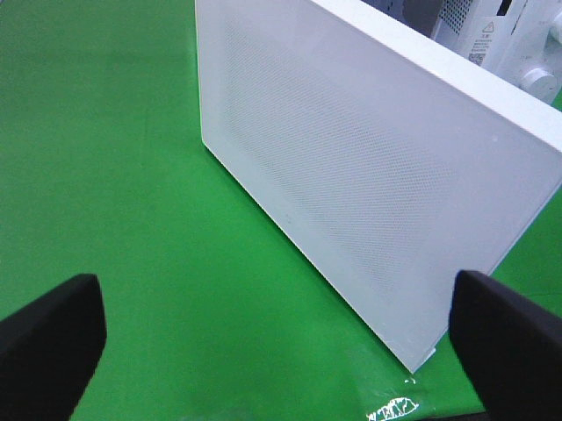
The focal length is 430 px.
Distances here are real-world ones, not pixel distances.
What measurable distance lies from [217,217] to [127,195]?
4.19 inches

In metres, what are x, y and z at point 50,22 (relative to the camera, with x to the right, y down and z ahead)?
(-0.389, -0.288, 0.744)

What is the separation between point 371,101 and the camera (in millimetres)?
255

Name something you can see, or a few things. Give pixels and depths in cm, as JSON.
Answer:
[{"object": "microwave door", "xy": [351, 175], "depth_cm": 30.1}]

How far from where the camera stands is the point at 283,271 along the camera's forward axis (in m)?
0.43

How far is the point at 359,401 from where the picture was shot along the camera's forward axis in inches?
13.66

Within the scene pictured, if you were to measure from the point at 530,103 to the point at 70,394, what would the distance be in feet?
0.69

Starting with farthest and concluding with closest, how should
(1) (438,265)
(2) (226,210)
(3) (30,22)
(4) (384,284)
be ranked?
(3) (30,22)
(2) (226,210)
(4) (384,284)
(1) (438,265)

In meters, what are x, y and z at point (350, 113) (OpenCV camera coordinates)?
(0.045, -0.049, 0.274)

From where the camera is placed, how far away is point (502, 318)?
98 millimetres

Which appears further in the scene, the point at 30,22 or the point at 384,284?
the point at 30,22

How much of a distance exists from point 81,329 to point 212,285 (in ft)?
1.02

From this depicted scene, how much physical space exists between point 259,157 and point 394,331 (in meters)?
0.19

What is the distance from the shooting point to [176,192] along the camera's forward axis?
0.49 m

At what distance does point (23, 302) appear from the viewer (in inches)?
15.53

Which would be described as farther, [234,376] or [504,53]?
[504,53]

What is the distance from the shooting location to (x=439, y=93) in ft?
0.70

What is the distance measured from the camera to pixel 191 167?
1.700 ft
